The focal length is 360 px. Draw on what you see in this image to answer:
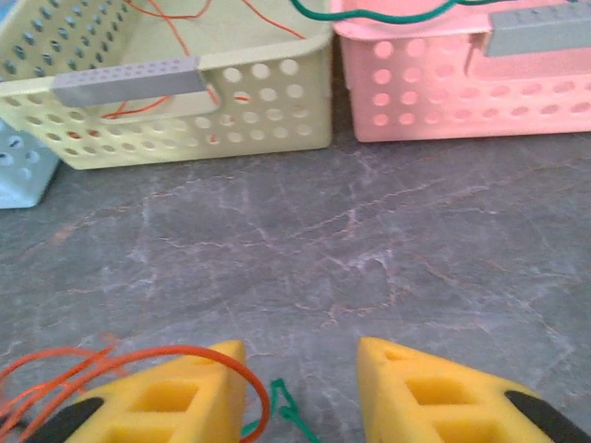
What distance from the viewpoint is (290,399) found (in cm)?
16.6

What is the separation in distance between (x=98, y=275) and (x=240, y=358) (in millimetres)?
169

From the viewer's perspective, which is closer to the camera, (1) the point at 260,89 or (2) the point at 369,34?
(2) the point at 369,34

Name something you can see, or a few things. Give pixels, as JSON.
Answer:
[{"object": "orange-red cable", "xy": [138, 355]}, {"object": "green cable", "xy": [290, 412]}]

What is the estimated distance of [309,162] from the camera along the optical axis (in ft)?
0.769

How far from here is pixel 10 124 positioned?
0.218 m

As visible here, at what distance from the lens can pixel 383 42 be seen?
6.27 inches

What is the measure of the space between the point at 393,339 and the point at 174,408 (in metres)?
0.122

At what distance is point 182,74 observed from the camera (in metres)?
0.170

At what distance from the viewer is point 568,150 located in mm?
204

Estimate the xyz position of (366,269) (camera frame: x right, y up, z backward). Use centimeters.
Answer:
(3.5, -2.7, -19.1)

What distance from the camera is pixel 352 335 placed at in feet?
0.577

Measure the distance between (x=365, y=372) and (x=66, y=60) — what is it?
0.303m

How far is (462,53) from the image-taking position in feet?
0.526

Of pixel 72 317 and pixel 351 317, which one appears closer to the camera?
pixel 351 317

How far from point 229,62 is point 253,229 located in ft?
0.308

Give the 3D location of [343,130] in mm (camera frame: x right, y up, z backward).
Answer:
(30, 59, -243)
